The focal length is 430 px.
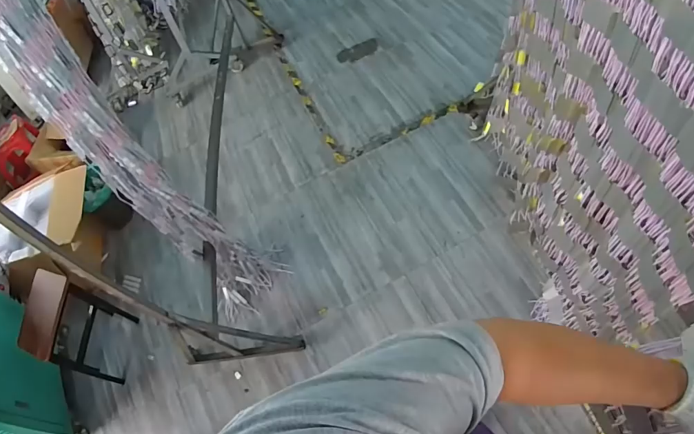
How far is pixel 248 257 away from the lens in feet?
5.15

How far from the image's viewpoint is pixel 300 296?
157.4 cm

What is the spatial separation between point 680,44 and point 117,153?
120.8cm

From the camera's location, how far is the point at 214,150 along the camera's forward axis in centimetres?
162.1

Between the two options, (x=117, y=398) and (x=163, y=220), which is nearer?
(x=163, y=220)

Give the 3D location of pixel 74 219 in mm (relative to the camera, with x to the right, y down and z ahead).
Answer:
(-1121, 26, 1472)

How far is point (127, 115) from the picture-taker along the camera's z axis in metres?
2.22

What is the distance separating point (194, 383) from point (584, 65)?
1.65 metres

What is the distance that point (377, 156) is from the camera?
189.9 centimetres

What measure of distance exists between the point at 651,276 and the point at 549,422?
0.72 m

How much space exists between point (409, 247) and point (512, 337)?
50.33 inches

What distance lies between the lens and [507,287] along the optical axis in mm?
1444

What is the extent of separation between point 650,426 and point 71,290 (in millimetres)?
1636

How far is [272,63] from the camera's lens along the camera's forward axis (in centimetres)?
227.2

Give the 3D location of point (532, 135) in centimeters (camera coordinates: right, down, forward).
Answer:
(60.2, -26.7, 128.0)

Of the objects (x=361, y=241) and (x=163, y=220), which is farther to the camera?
(x=361, y=241)

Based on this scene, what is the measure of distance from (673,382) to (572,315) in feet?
3.45

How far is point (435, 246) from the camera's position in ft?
5.22

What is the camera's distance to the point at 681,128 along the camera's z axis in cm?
57.2

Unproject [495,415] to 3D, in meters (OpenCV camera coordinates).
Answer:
(0.463, 0.662, 1.224)
